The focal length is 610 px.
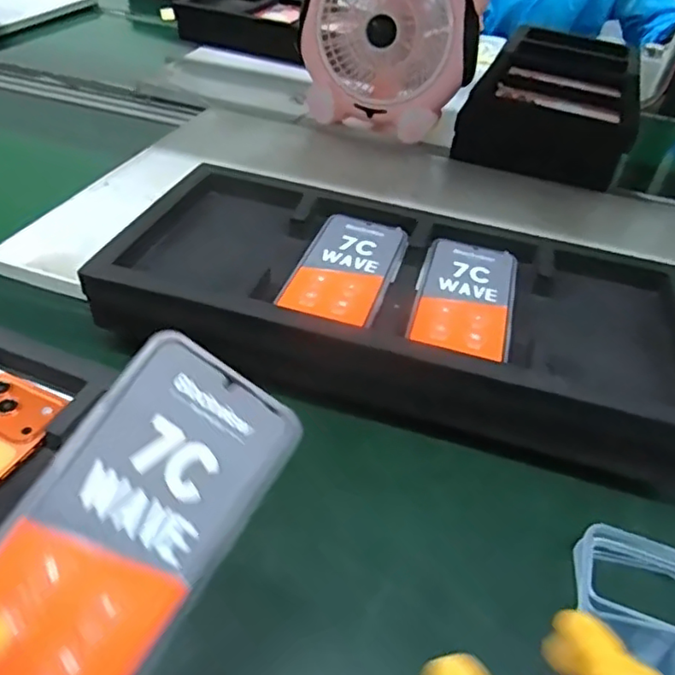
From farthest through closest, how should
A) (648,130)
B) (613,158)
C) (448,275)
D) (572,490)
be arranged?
1. (648,130)
2. (613,158)
3. (448,275)
4. (572,490)

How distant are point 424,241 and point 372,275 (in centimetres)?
7.6

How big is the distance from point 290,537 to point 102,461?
0.17 m

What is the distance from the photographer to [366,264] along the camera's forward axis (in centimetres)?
53.3

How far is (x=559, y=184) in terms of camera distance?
845 mm

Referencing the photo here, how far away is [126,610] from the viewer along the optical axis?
0.832 ft

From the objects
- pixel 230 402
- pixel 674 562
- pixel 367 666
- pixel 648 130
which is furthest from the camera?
pixel 648 130

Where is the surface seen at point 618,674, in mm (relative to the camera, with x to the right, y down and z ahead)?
(109, 131, 236)

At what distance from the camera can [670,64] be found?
1.12 meters

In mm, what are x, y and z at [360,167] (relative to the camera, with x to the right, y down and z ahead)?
(33, -247, 885)

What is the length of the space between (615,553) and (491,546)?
82 mm

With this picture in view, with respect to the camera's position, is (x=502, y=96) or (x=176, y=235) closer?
(x=176, y=235)

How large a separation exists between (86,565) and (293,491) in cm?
17.3

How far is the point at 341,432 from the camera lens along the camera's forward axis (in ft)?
1.48

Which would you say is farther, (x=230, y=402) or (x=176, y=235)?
(x=176, y=235)

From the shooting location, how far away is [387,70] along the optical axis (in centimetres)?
90.5

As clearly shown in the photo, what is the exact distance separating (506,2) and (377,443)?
142.1cm

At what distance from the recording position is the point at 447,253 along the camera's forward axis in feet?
1.82

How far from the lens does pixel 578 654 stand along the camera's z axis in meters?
0.24

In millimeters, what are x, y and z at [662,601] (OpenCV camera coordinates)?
(211, 171, 395)

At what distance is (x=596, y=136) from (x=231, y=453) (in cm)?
72.4

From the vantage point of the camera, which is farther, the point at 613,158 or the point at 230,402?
the point at 613,158

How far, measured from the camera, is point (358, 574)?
1.280 ft
